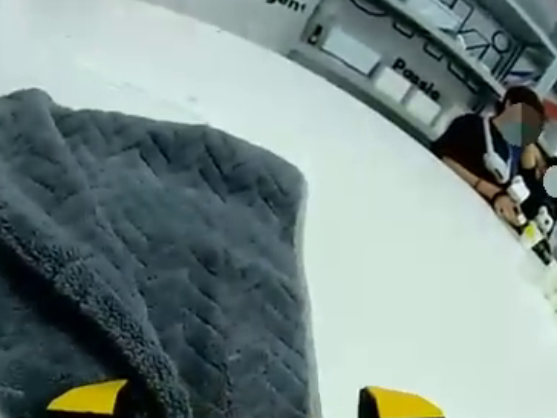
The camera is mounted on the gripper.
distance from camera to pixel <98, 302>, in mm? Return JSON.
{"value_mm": 107}

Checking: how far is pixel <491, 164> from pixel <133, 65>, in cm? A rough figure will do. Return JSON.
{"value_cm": 120}

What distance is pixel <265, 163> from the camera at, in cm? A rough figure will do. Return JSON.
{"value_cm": 24}

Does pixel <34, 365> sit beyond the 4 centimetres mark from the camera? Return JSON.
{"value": true}

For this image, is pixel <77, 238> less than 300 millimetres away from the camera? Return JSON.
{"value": true}

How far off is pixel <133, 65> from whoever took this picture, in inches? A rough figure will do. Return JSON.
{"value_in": 14}

